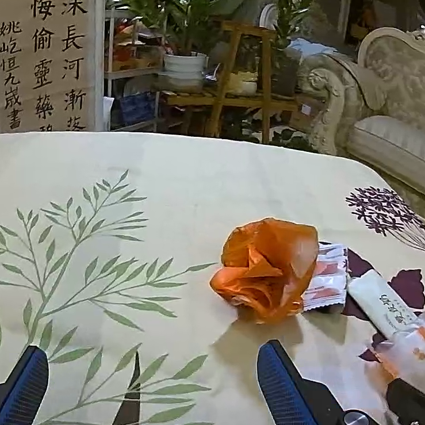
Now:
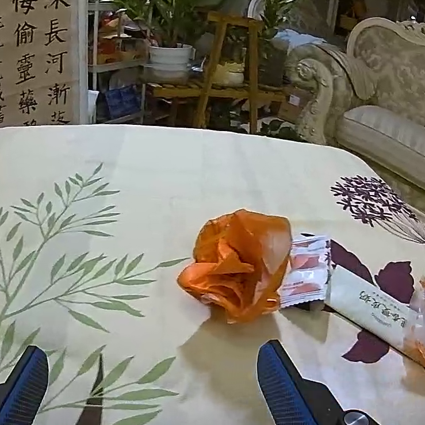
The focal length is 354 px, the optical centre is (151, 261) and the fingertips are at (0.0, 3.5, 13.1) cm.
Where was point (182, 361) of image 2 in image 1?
[214, 358]
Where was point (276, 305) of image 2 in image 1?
[299, 307]
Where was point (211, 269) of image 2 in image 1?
[242, 272]
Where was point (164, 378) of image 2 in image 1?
[197, 374]
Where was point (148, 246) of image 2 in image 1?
[177, 251]
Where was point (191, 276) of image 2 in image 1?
[223, 280]
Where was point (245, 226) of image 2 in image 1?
[275, 234]
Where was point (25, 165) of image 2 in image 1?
[50, 170]
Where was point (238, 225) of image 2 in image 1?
[268, 232]
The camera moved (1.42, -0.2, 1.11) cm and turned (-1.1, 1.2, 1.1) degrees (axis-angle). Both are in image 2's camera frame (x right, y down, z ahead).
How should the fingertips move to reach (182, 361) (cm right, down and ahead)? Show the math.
Same point in image 1: (214, 358)
Lens distortion: small
Without the rotation = (214, 358) rotated by (1.1, -1.2, -1.1) degrees = (208, 349)
Parallax in x = 208 - 182 = 26 px
Pixels from centre = 208 - 151 = 57 px
Depth = (focal length * move right - pixels from centre * move ahead) / parallax = (354 * 1.42 - 57 * 1.11) / 26 = (502.68 - 63.27) / 26 = 439.41 / 26 = 16.9 cm
Right of the camera = (x - centre x) * depth / focal length = (182 - 151) * 16.9 / 354 = 1.5 cm
Down from the camera = (y - centre y) * depth / focal length = (361 - 261) * 16.9 / 354 = 4.8 cm
Offset = (right, down, depth) - fingertips = (1.5, 4.8, 16.9) - (0.0, 3.5, 13.1) = (1.5, 1.3, 3.8) cm
Between the fingers? no
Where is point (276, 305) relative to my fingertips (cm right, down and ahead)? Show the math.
Same point in image 1: (299, 307)
Lens distortion: too large to triangulate
Depth ≈ 17.8 cm
Right of the camera ≈ 6.6 cm
Down from the camera ≈ 2.3 cm
Offset = (right, down, depth) - fingertips = (6.6, 2.3, 17.8) - (0.0, 3.5, 13.1) = (6.6, -1.2, 4.7) cm
Between the fingers? no
